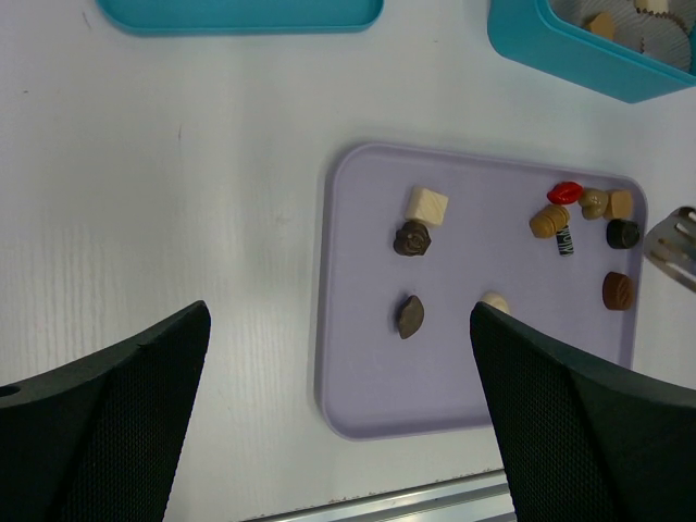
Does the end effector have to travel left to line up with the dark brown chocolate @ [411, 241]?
Nope
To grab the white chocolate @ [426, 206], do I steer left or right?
For the white chocolate @ [426, 206], it's right.
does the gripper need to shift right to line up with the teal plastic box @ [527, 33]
Yep
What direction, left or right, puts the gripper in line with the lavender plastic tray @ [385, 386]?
The lavender plastic tray @ [385, 386]? right.
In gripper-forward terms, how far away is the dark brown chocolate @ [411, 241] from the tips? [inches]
It's 5.1 in.
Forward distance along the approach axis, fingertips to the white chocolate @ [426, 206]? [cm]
15.2 cm ahead.
